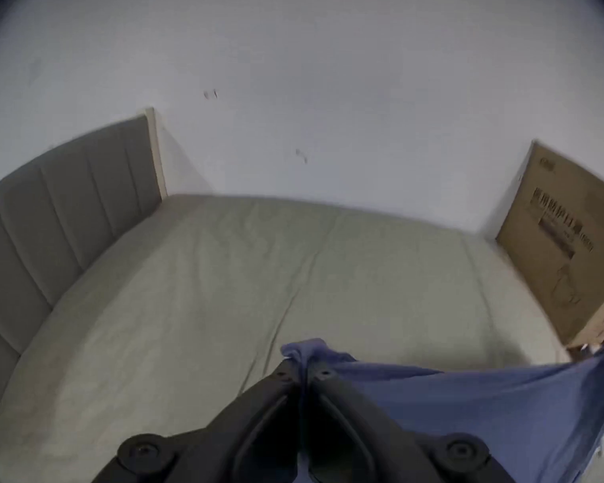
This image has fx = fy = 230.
how far away is the spot at pixel <341, 336> from the camera in this shot
Use a full sentence.
Answer:
The spot at pixel <341, 336> sits 379 millimetres from the camera.
Find which of the spot at pixel <442, 200> and the spot at pixel <473, 351> lies farther from the camera. Use a full sentence.
Answer:
Of the spot at pixel <442, 200> and the spot at pixel <473, 351>, the one farther from the camera is the spot at pixel <442, 200>.
Judge whether the spot at pixel <346, 407> lies more than 100 millimetres away from the camera. Write 1 for yes and 0 for no.
Answer:
0
what is distance of the spot at pixel <343, 74> to the camera
Use a full sentence.
Answer:
Relative to the camera, the spot at pixel <343, 74> sits at a depth of 597 millimetres.
Compute the depth of the spot at pixel <302, 298> in camera coordinates. Use a full sentence.
Answer:
From the viewpoint of this photo, the spot at pixel <302, 298> is 449 millimetres away.
